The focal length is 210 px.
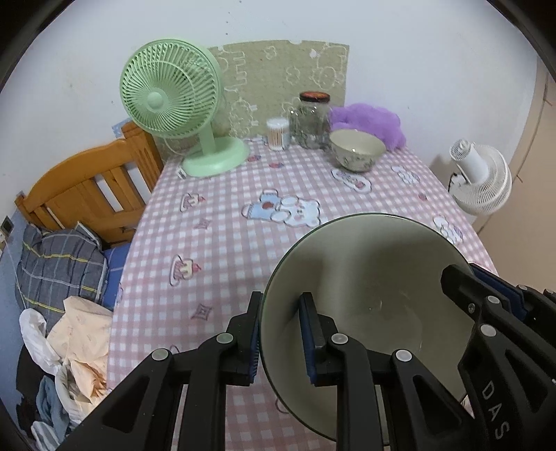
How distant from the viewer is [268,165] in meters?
0.457

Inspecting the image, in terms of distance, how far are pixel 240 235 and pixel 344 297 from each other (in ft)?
0.755

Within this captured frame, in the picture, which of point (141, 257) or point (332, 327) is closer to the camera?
point (332, 327)

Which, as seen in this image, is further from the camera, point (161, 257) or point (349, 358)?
point (161, 257)

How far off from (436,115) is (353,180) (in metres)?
0.507

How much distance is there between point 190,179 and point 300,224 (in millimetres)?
279

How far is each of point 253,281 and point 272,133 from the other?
0.356 m

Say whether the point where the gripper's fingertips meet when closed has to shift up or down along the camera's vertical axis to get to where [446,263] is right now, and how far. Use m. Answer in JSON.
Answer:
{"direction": "up", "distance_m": 0.021}

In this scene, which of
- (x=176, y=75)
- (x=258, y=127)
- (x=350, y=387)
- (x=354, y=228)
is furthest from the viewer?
(x=258, y=127)

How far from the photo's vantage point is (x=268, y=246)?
1.060ft

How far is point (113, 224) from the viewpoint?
695 mm

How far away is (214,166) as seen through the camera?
1.446 ft

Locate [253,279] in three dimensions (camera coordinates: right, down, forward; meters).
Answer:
(-0.037, 0.051, 0.291)

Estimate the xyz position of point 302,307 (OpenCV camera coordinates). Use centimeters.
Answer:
(1.1, 3.3, 10.4)

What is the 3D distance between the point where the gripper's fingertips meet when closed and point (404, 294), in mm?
89

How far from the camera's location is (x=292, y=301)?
0.365 ft

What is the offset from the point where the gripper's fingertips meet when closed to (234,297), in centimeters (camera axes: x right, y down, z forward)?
(-6.1, 3.9, 14.5)

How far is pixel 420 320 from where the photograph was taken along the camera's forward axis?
0.124m

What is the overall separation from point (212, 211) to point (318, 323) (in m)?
0.330

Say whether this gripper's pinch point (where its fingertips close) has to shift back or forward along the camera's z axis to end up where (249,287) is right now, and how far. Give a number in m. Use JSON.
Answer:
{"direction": "forward", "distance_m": 0.153}

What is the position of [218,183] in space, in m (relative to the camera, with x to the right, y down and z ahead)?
(-0.129, -0.124, 0.425)

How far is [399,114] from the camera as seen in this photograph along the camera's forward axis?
51.2 cm

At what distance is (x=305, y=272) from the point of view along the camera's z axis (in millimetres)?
119

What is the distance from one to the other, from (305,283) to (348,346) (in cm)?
5.1

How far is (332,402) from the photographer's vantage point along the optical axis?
9.1 cm

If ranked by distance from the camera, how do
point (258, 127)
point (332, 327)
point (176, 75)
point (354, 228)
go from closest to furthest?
1. point (332, 327)
2. point (354, 228)
3. point (176, 75)
4. point (258, 127)
